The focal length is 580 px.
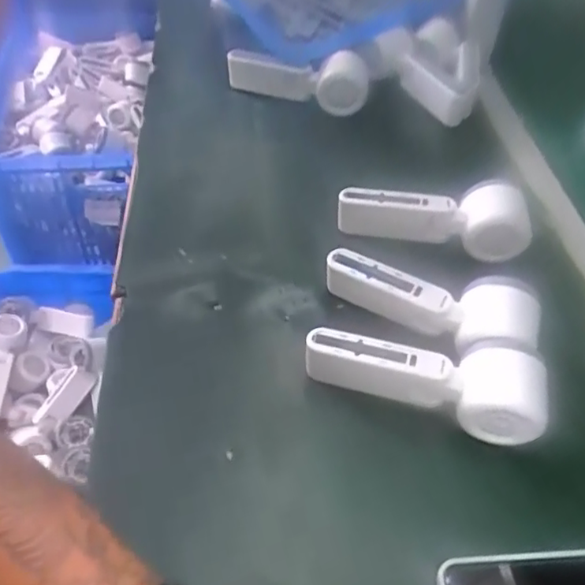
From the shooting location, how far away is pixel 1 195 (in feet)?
3.470

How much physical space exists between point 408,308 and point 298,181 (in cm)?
28.2

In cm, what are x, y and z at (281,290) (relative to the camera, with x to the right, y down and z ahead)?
(-0.9, -0.2, 48.4)

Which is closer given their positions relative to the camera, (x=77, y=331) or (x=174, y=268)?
(x=174, y=268)

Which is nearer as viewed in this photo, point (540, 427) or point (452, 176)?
point (540, 427)

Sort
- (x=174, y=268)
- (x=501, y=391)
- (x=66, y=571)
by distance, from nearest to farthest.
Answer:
1. (x=66, y=571)
2. (x=501, y=391)
3. (x=174, y=268)

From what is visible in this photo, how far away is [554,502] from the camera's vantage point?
0.404 metres

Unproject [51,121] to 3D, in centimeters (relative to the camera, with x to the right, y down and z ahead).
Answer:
(-42.6, -30.2, 102.6)

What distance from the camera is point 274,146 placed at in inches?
25.43

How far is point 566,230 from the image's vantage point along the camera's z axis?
55.3 centimetres

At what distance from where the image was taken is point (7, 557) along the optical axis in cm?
26.1

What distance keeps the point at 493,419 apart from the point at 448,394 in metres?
0.033

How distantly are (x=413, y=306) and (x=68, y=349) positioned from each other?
628mm

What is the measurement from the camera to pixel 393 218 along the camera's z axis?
0.510m

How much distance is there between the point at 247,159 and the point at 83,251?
61.9 cm

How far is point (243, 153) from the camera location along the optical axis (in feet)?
2.066

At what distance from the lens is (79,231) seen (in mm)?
1078

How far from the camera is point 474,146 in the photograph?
0.752 metres

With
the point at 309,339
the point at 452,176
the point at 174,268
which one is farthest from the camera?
the point at 452,176

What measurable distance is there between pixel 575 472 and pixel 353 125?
17.70 inches

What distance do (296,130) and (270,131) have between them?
32 millimetres

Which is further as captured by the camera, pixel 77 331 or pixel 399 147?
pixel 77 331

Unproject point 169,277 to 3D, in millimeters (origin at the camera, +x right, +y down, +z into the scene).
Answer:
(-104, -13, 492)
